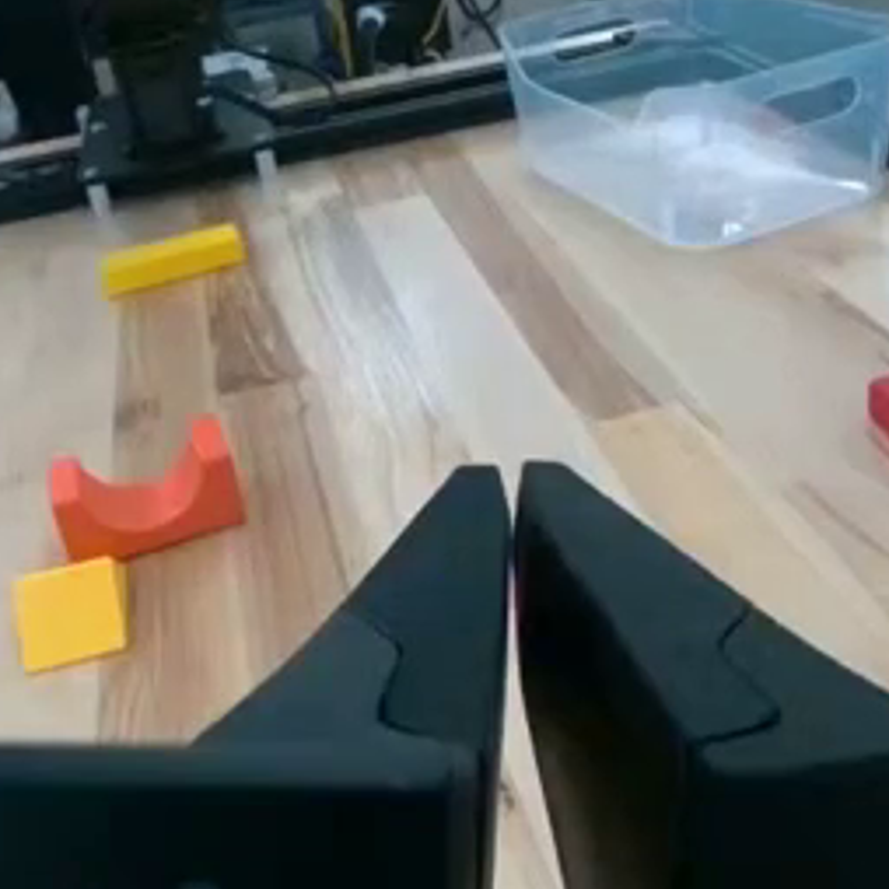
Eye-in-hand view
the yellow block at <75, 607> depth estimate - 35.1 centimetres
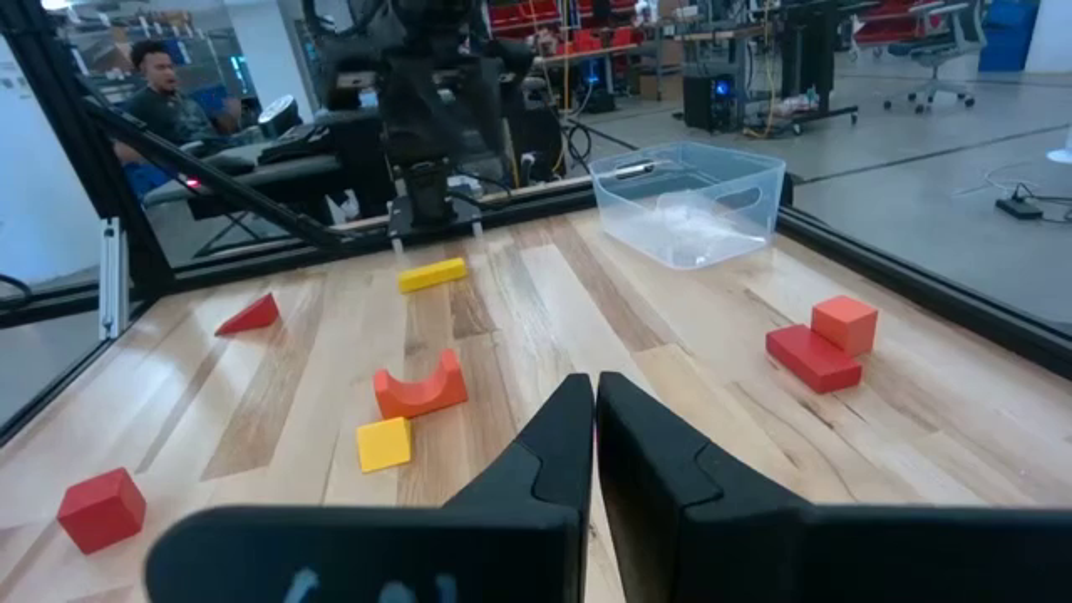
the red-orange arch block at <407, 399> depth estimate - 38.4 centimetres
